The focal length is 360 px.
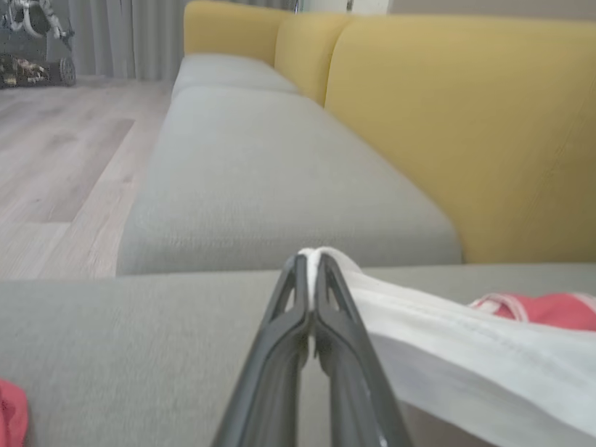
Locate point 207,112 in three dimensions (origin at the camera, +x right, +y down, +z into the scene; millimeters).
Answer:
(-248, -304, 993)

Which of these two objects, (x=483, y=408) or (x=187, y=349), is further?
(x=187, y=349)

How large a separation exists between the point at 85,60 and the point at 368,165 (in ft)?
10.843

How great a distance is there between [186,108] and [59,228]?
52.0 centimetres

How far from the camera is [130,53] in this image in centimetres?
313.8

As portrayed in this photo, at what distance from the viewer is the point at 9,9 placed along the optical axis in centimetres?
248.6

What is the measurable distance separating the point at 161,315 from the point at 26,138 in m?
1.819

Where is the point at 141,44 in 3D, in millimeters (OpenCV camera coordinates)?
(-1352, -1554, 3133)

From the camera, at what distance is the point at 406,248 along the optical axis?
1.864ft

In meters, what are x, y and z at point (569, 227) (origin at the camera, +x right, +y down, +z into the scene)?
(0.443, 0.006, 0.556)

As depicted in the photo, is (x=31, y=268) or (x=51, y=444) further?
(x=31, y=268)

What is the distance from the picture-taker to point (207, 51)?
2.527 meters

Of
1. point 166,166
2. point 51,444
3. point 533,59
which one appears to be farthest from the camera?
point 166,166

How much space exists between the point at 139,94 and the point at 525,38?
2.711 metres

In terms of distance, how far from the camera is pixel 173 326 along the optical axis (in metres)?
0.295

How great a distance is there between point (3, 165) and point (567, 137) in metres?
1.781

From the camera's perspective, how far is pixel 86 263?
94.1 centimetres

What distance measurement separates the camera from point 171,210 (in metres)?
0.531

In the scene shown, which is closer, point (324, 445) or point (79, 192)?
point (324, 445)

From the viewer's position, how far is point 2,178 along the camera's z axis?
4.247 ft

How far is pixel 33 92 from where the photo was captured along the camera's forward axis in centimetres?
242.0

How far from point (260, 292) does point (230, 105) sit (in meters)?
0.865

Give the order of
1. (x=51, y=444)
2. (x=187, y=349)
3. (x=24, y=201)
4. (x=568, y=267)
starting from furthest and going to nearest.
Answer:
(x=24, y=201), (x=568, y=267), (x=187, y=349), (x=51, y=444)
